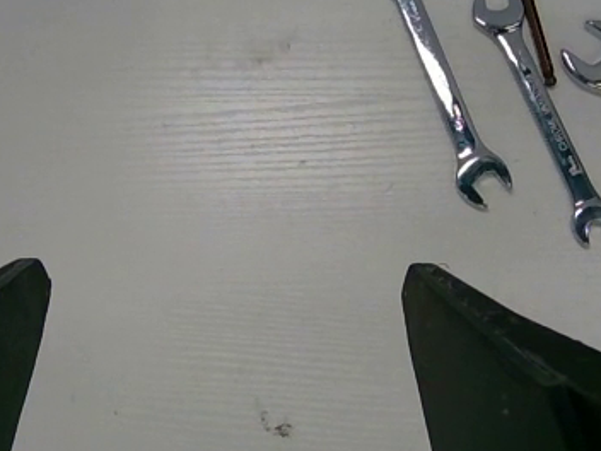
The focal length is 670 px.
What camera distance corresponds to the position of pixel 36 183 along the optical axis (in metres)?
0.352

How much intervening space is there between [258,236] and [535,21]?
0.170m

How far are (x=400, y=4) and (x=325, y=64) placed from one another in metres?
0.048

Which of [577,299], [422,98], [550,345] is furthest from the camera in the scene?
[422,98]

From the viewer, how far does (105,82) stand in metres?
0.355

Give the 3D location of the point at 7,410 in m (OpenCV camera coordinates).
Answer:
(-0.056, 0.036, 0.125)

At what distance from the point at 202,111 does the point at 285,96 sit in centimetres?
4.5

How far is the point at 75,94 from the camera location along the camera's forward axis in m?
0.356

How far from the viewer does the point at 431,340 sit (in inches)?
5.26

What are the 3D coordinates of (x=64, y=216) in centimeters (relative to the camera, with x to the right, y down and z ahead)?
(-12.6, -0.5, 34.7)

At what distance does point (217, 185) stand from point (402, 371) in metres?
0.127

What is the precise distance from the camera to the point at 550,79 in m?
0.324

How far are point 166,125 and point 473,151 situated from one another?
15.6cm

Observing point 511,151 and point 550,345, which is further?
point 511,151

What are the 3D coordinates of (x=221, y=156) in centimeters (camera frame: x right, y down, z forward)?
(-4.1, -3.6, 34.1)

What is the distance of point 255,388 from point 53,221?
13.8cm

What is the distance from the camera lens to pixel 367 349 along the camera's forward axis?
319 millimetres

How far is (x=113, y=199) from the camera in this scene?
345 mm

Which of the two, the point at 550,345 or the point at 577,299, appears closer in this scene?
the point at 550,345

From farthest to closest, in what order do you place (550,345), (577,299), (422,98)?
(422,98), (577,299), (550,345)

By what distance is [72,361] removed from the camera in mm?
336

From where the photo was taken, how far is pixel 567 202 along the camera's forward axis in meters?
0.317
